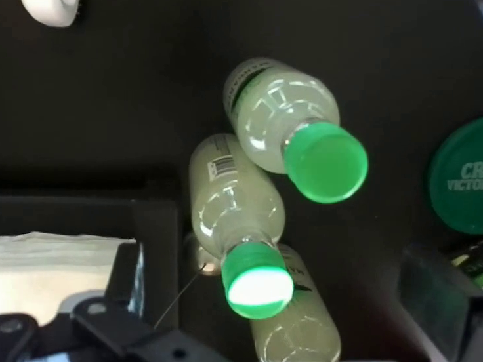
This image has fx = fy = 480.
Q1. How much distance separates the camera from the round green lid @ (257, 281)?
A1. I'd say 178 millimeters.

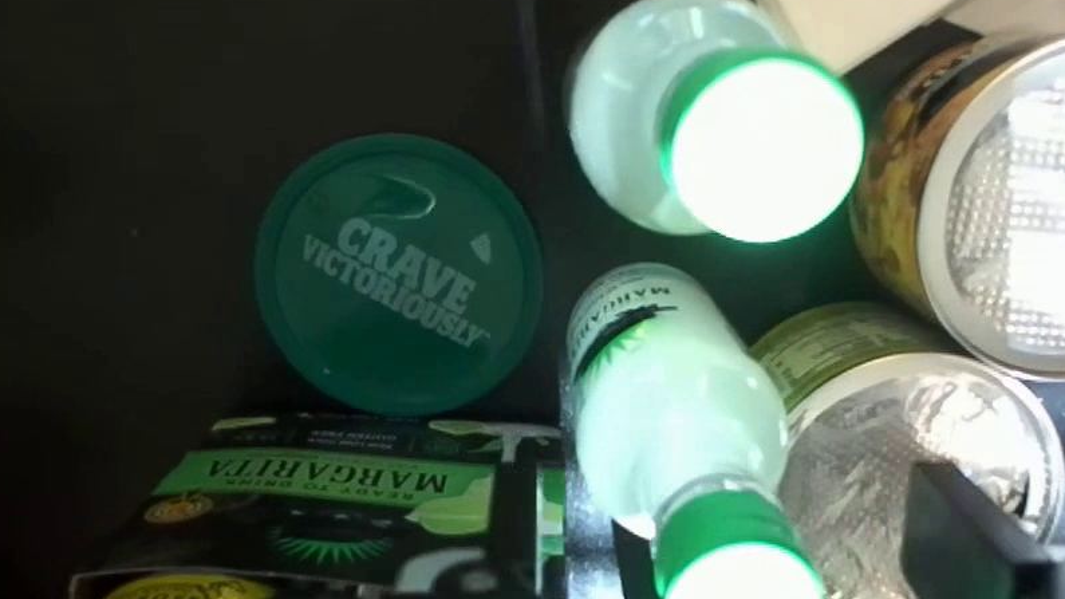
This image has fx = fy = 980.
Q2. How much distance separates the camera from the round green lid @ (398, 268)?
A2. I'd say 301 millimeters.

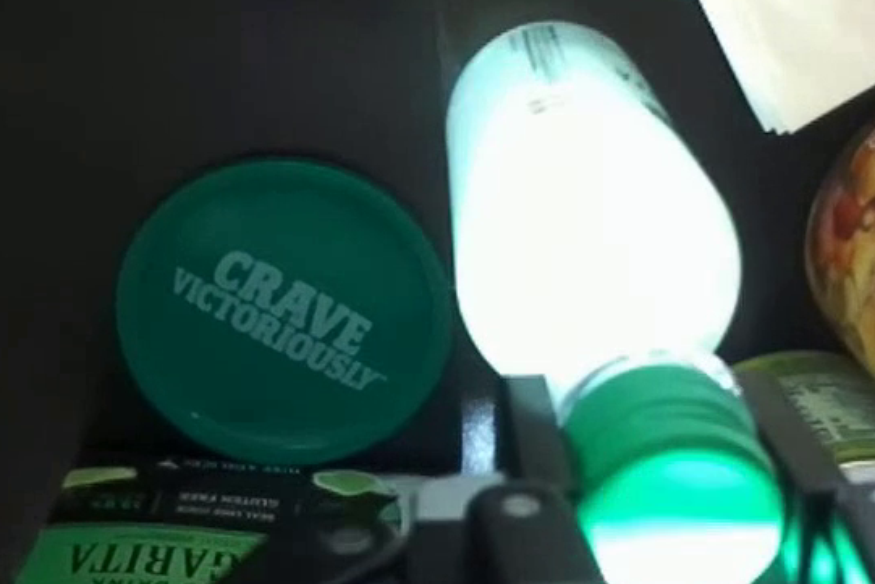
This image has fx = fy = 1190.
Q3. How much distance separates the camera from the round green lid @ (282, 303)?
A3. I'd say 311 millimeters.

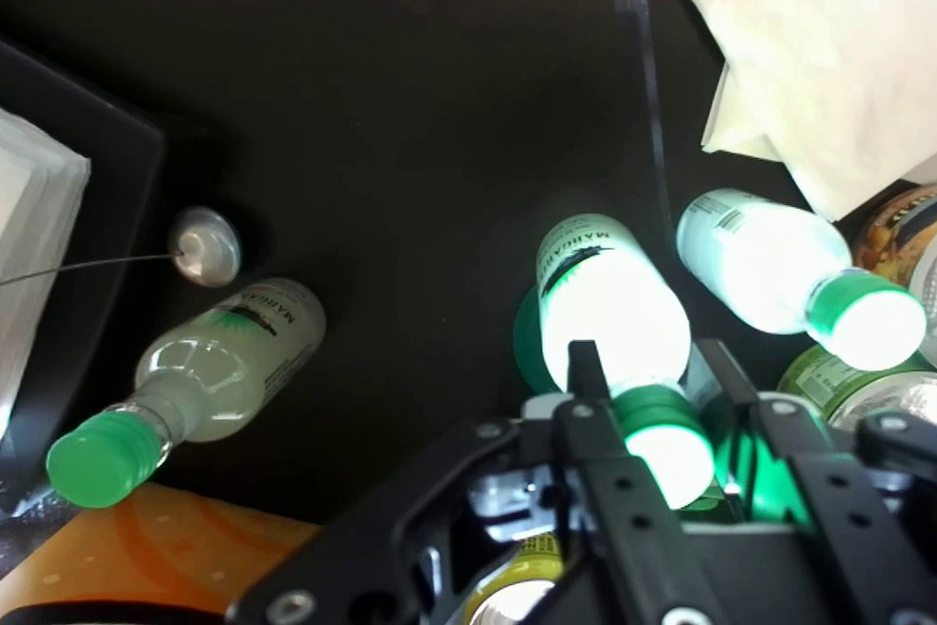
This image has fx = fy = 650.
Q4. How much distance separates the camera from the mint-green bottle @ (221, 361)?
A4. I'd say 254 millimeters.

